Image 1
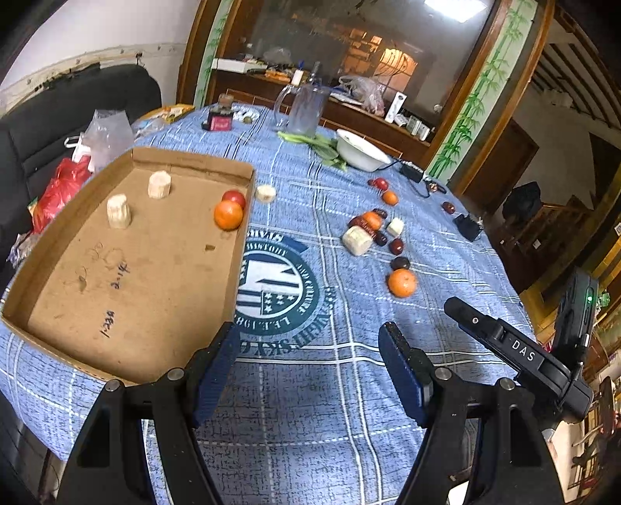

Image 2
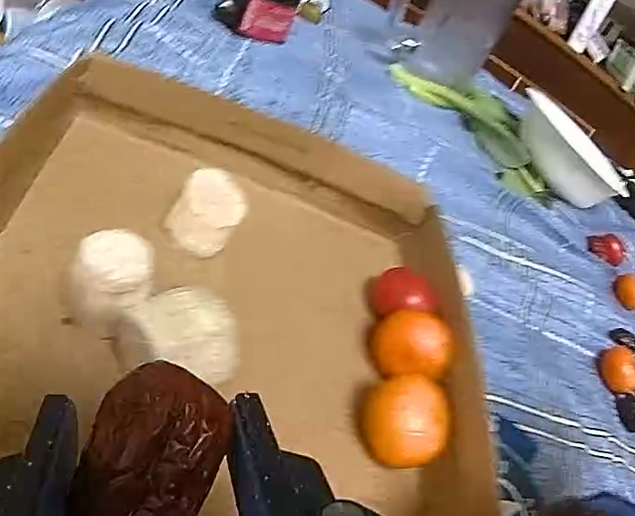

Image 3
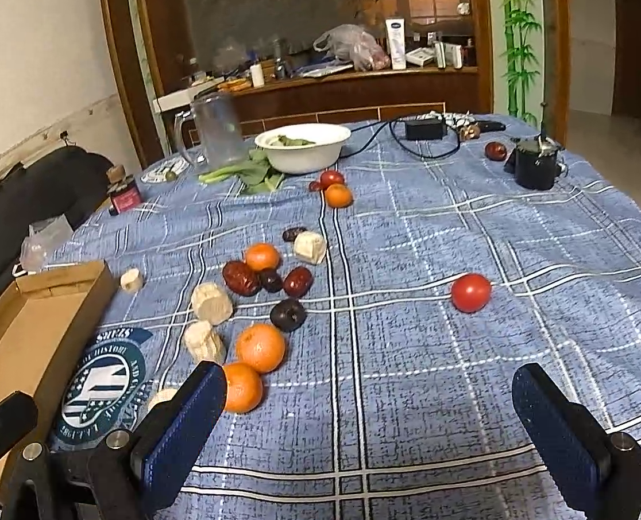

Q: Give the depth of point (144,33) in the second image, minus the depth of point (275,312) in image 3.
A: 6.3 centimeters.
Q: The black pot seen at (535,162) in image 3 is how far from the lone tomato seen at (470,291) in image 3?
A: 25.0 centimeters.
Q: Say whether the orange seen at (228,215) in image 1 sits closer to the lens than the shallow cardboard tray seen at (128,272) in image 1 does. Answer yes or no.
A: No.
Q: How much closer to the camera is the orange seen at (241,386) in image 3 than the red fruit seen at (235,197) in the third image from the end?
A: 5.6 centimeters.
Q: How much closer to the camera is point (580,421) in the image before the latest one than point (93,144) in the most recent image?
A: 110.1 centimeters.
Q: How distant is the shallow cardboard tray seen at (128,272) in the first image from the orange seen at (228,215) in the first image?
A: 12.4 centimeters.
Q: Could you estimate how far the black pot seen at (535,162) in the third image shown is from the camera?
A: 37.1 centimeters.
